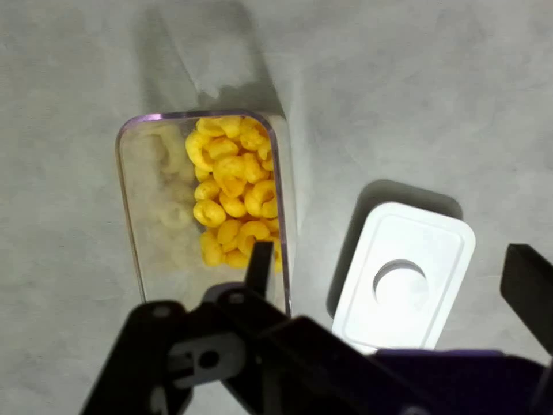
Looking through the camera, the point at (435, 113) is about 38.4cm away.
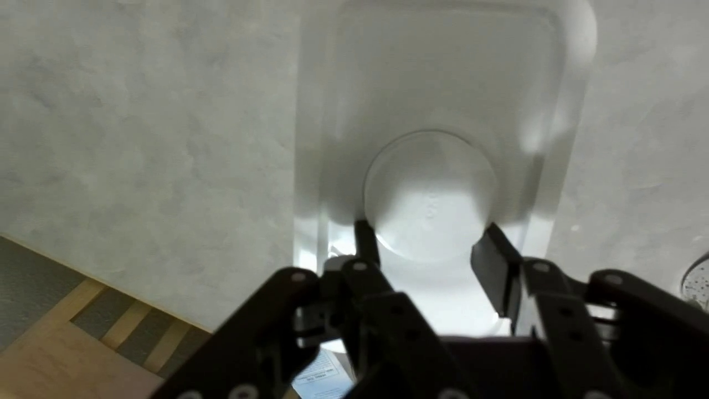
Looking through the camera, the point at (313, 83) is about 17.3cm away.
